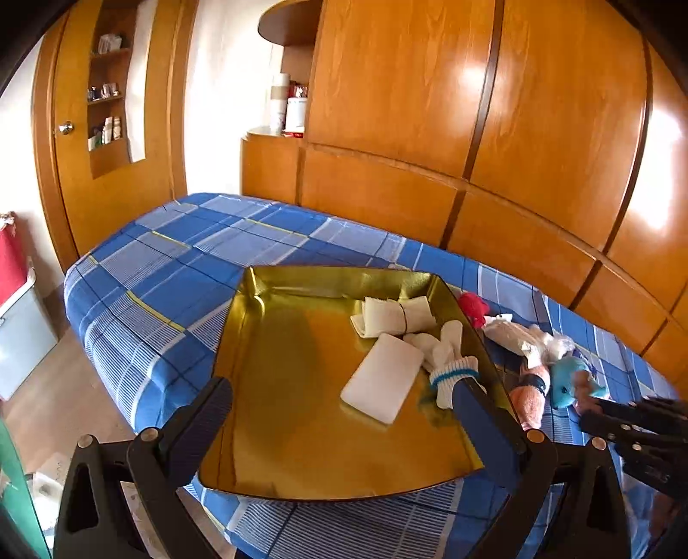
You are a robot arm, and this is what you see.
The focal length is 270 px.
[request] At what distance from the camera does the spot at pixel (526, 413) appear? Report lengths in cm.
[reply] About 21.3 cm.
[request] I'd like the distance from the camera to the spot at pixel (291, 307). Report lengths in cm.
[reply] About 34.6 cm.
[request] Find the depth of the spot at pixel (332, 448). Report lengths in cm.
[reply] About 21.2 cm.
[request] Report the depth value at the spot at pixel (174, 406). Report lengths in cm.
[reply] About 20.8 cm.
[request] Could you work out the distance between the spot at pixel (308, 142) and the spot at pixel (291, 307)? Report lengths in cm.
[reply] About 44.1 cm.
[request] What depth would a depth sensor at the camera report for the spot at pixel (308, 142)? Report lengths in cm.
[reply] About 55.3 cm.
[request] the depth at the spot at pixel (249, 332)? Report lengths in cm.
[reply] About 30.4 cm.
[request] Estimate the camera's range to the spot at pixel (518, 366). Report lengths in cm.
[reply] About 30.5 cm.
